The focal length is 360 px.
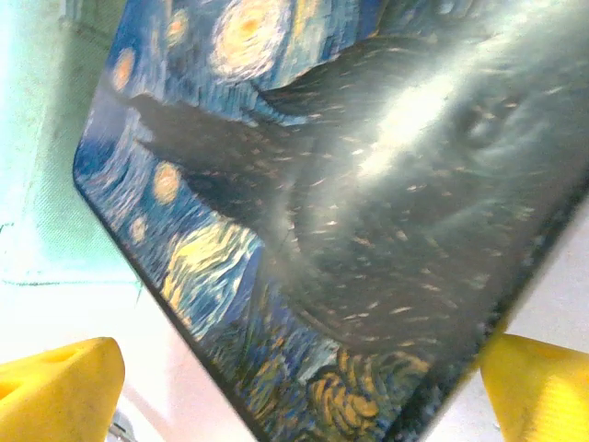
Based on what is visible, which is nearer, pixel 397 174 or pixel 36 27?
pixel 397 174

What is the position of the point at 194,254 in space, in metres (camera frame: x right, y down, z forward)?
(-0.029, 0.010, 0.105)

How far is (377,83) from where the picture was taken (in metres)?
0.07

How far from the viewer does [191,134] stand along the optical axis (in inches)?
4.46

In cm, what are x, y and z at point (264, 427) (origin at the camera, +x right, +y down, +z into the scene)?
(-0.7, 4.8, 8.3)

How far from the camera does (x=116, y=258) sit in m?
0.25

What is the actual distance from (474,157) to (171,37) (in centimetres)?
11.3

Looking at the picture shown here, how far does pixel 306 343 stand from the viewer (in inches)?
3.09

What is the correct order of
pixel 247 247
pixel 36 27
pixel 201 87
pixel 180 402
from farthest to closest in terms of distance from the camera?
pixel 180 402 → pixel 36 27 → pixel 201 87 → pixel 247 247

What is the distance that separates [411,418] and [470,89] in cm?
6.0

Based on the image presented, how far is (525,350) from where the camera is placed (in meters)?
0.08

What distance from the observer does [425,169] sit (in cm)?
6.6

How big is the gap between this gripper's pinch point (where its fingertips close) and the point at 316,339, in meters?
0.02

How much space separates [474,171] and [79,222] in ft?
0.76

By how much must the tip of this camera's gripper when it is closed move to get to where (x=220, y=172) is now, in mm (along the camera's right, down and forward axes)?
(-23, -48, 9)

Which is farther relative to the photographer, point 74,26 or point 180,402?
point 180,402

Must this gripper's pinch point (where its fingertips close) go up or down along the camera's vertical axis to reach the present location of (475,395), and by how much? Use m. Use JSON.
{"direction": "down", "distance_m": 0.030}

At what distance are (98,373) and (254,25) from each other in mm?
98

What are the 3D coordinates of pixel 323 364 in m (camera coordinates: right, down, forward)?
(0.006, 0.030, 0.075)

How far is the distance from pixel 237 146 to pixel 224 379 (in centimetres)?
6.2

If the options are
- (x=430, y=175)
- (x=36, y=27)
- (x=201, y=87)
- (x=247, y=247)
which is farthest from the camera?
(x=36, y=27)

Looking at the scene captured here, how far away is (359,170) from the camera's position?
0.246ft

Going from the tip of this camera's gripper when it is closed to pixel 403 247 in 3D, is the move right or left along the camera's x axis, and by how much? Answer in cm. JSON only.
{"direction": "right", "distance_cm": 1.9}

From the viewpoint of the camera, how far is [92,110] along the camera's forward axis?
0.16 meters

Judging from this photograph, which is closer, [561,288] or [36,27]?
[561,288]

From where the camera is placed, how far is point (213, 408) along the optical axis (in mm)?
212
